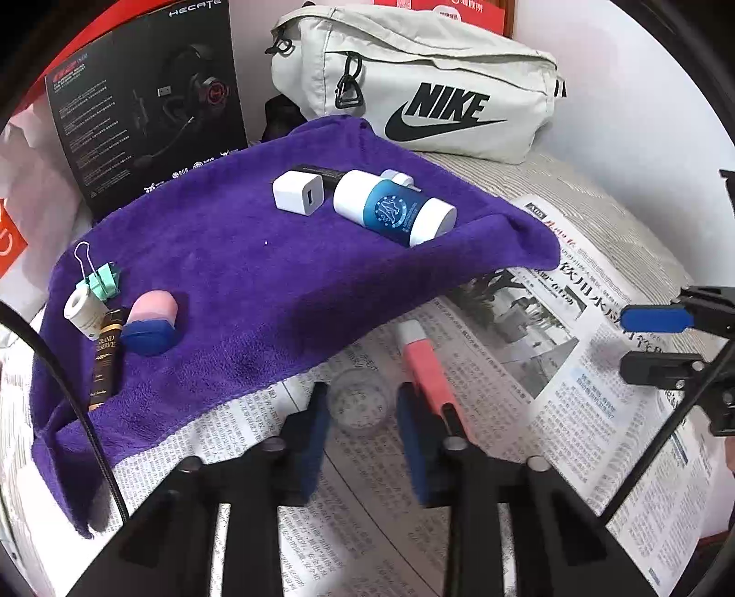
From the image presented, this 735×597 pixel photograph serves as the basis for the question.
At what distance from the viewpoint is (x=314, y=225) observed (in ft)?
0.63

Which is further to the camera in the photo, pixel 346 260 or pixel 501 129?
pixel 501 129

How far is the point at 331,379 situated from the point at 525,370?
0.338ft

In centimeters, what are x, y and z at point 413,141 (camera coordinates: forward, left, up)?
(26.6, -5.6, 19.8)

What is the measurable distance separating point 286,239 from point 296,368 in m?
0.10

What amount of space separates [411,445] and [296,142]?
0.900 ft

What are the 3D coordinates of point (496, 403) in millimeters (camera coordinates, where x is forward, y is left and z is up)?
(124, -66, -42)

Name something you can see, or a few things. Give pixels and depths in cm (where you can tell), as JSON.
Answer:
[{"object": "small white roll", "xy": [83, 310]}, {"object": "black headset box", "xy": [147, 101]}, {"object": "white charger", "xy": [299, 193], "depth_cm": 18.0}, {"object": "dark tube", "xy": [104, 358]}, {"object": "small clear round lid", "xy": [359, 404]}, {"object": "pink-and-blue case", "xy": [152, 324], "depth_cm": 12.3}]

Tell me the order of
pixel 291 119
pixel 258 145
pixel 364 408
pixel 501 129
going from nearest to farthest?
pixel 364 408 → pixel 258 145 → pixel 501 129 → pixel 291 119

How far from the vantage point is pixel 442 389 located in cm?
11.4

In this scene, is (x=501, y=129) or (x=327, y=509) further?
(x=501, y=129)

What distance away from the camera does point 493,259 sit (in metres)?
0.17

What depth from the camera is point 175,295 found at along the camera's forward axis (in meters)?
0.16

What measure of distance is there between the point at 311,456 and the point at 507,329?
12.7 cm

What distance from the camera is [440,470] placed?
7.0cm

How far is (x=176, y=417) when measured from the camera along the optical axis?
10.5 cm

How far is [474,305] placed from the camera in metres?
0.16

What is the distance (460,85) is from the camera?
0.21 metres
